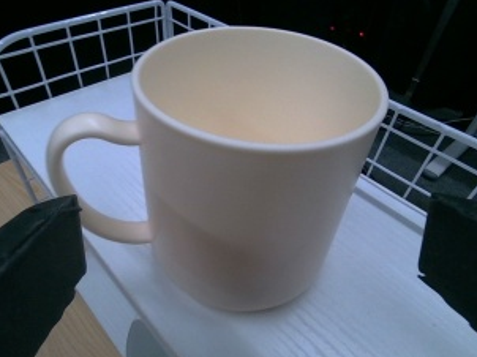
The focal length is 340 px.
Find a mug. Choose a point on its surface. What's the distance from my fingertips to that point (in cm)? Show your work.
Where the fingertips would meet: at (247, 198), depth ≈ 11.2 cm
Mug: at (261, 103), depth ≈ 15.4 cm
Forward = object depth - fingertip depth = 15.4 - 11.2 = 4.2 cm
Right of the fingertips ≈ 1.0 cm
Down from the fingertips ≈ -4.0 cm
Straight-line distance = sqrt(forward^2 + right^2 + down^2) = sqrt(4.2^2 + 1.0^2 + (-4.0)^2) = 5.9 cm
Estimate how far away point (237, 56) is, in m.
0.144
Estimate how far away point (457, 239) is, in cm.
7.6
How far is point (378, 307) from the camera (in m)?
0.148
